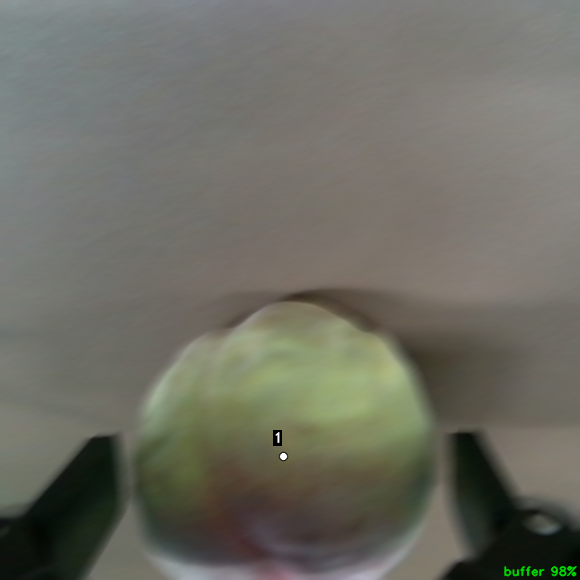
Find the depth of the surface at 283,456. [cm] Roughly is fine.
12 centimetres.
